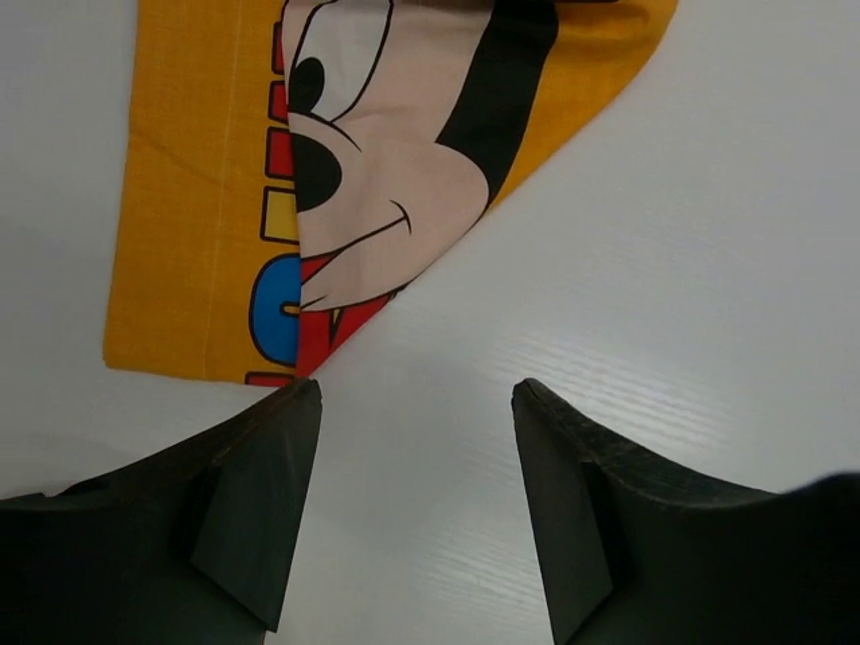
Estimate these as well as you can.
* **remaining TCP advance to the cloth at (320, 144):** 16 cm
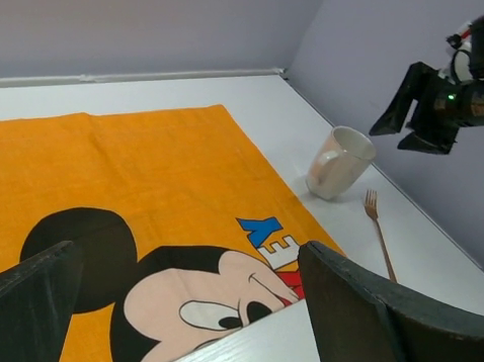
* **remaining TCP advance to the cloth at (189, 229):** 24 cm
